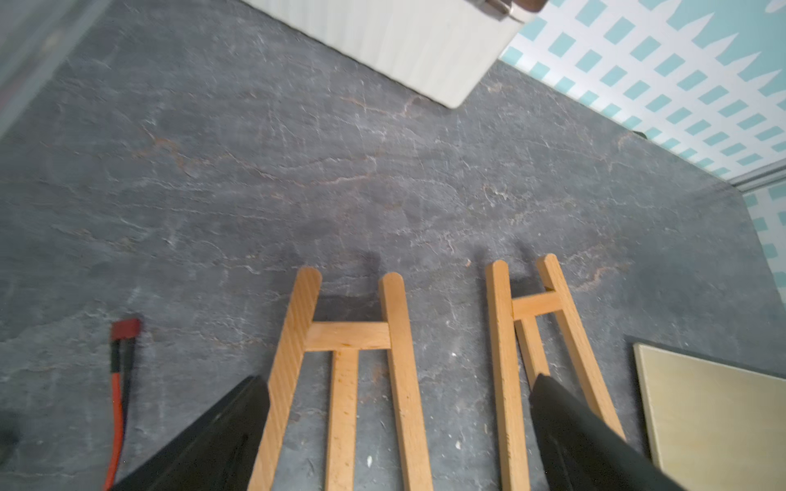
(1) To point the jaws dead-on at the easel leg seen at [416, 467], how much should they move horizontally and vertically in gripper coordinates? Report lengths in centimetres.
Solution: right: 1.3 centimetres / down: 13.4 centimetres
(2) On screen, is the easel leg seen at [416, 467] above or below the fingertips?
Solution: below
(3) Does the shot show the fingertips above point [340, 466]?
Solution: yes
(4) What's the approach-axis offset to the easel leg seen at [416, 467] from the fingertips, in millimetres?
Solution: 42 millimetres
